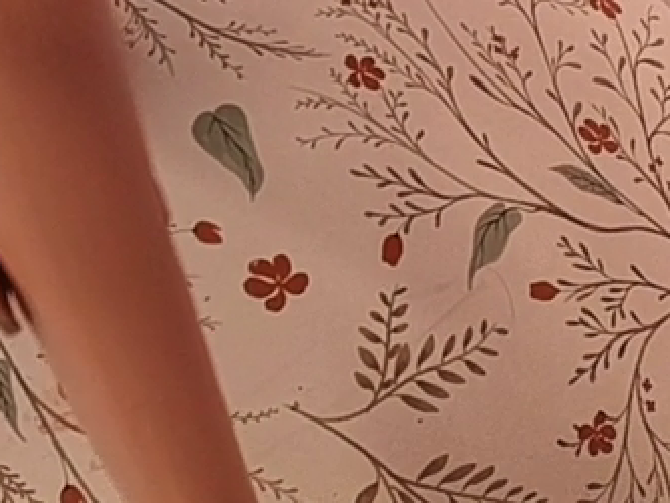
How far apart are the point at (x=266, y=306) and the point at (x=640, y=359) in real space, point to point? Answer: 12.2 cm.
How far is it from the point at (x=481, y=300) over to the point at (x=463, y=407)? Answer: 3.3 cm.
At what distance from the camera does the point at (x=481, y=300) appear? Answer: 20.2 cm.
Checking: how far is the point at (x=491, y=85) from the point at (x=359, y=214)? Answer: 7.5 cm.
Distance to the point at (x=491, y=85) exceeds distance to the point at (x=463, y=407) by how much? Answer: 4.6 cm.
Find the depth of the point at (x=594, y=499). Answer: 18.6 cm.
Distance of the point at (x=640, y=359) from the lens? Answer: 20.7 cm.
